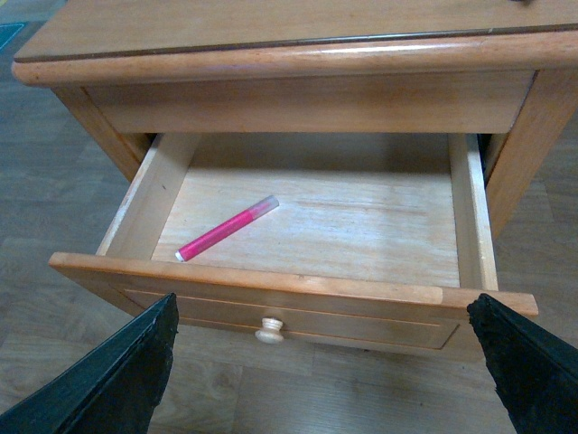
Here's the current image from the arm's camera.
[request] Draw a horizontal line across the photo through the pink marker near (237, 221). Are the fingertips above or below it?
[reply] Below.
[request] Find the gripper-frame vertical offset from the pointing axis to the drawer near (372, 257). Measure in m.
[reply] Down: 0.147 m.
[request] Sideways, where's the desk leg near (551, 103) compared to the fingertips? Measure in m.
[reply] Right: 0.180 m.
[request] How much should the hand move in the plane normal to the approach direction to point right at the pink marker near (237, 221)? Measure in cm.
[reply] Left: 6.8 cm, down: 13.7 cm.
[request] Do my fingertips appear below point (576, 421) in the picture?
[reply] No.
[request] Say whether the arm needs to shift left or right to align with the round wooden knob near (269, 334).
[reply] Left.
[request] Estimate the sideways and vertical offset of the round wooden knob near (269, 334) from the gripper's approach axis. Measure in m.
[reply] Left: 0.025 m, down: 0.162 m.
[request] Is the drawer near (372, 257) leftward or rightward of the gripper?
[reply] Right.
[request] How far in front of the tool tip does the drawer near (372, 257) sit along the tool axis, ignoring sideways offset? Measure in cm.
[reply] 22.6 cm.
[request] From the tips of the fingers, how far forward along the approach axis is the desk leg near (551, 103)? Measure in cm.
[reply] 18.9 cm.
